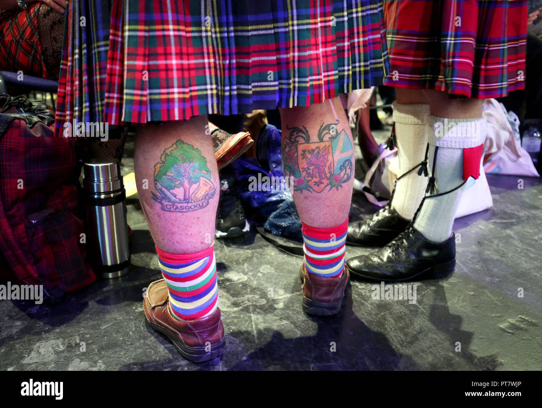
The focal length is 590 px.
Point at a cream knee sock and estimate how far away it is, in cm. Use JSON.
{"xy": [446, 172], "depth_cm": 110.8}
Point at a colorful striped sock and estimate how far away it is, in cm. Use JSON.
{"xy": [190, 283], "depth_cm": 91.4}
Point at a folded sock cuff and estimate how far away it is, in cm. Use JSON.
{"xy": [456, 132], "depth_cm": 107.2}
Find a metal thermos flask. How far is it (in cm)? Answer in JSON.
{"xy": [106, 217], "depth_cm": 119.2}
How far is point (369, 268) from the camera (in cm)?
119.0
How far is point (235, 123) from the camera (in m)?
1.497
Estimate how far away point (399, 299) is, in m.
1.129
